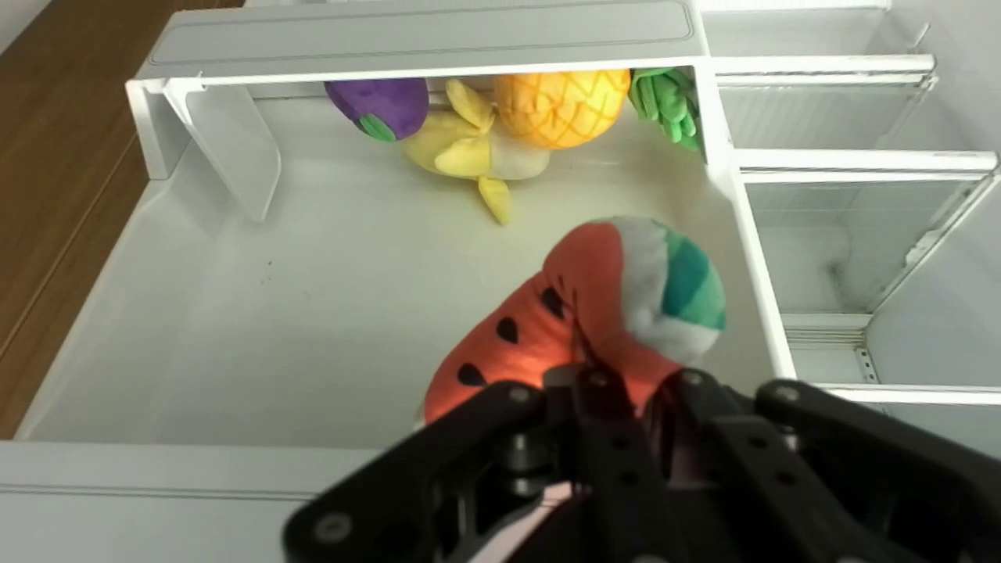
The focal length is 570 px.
[request] In the real world, how long is the orange pineapple toy located at [557, 106], in inches? A rough figure will do. Number only.
[reply] 3
[request] Which is nearer to the camera, would you say: the orange pineapple toy located at [557, 106] or the plushy located at [623, 292]?
[reply] plushy
